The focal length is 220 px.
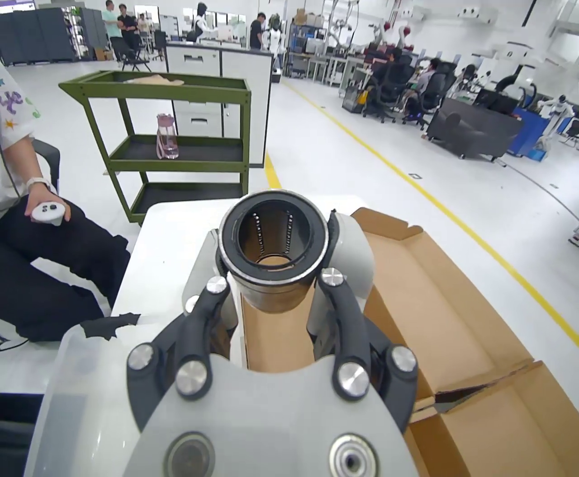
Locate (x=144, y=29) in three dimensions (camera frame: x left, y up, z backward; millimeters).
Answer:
(3090, 4530, -4524)

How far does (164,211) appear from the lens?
542 millimetres

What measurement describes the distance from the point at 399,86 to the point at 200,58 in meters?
3.087

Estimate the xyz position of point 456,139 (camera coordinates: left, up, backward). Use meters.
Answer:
(-2.211, 1.138, -2.591)

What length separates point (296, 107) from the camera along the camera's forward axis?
3598 millimetres

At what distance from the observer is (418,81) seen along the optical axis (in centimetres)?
312.7

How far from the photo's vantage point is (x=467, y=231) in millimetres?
1514

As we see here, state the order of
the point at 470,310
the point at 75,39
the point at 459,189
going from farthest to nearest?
the point at 75,39
the point at 459,189
the point at 470,310

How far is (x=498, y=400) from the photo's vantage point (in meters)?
0.258

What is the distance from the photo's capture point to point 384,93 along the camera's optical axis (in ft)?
10.666

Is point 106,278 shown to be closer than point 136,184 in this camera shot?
Yes

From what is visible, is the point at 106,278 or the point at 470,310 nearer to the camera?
the point at 470,310

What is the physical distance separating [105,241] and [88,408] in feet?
1.672

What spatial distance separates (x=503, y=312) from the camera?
40.71 inches

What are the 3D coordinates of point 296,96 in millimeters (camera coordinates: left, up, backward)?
(-277, 2589, -4158)

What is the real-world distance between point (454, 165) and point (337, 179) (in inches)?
65.25

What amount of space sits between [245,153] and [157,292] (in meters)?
0.819

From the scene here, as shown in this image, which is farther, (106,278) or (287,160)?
(287,160)

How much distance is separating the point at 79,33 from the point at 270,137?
18.829 ft

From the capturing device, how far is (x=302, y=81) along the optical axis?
5.215m

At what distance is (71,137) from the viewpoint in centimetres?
209.6

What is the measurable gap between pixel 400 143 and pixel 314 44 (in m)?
3.478

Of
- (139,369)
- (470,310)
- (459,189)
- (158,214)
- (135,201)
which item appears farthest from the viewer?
(459,189)
